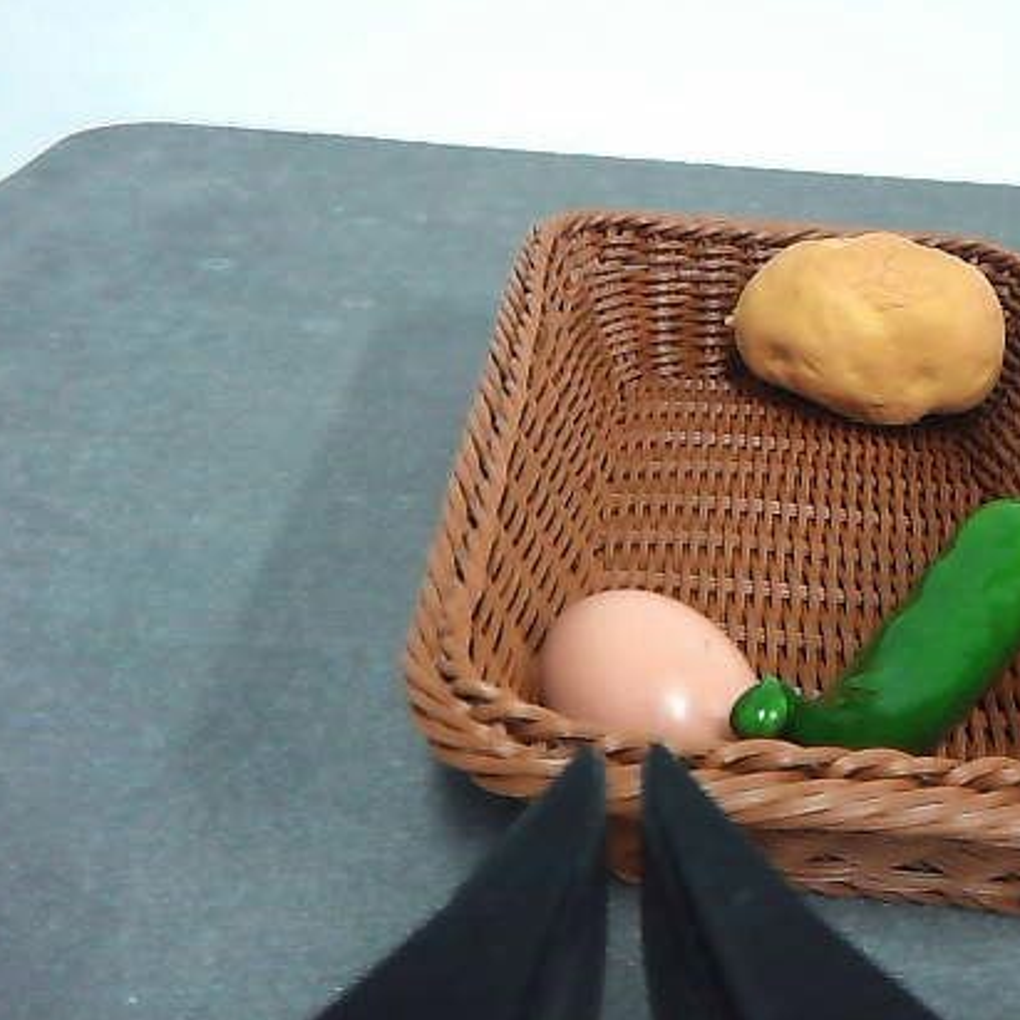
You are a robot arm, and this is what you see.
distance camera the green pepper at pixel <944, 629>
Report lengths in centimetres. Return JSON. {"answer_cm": 27.5}
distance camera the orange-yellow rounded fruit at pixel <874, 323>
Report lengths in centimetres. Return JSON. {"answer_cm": 37.1}
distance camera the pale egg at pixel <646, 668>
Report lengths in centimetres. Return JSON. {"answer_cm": 24.0}
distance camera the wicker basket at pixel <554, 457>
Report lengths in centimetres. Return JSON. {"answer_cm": 32.4}
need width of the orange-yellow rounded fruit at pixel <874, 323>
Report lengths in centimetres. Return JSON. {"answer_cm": 6.3}
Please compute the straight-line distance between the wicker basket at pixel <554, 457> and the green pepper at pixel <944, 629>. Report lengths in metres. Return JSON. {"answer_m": 0.118}
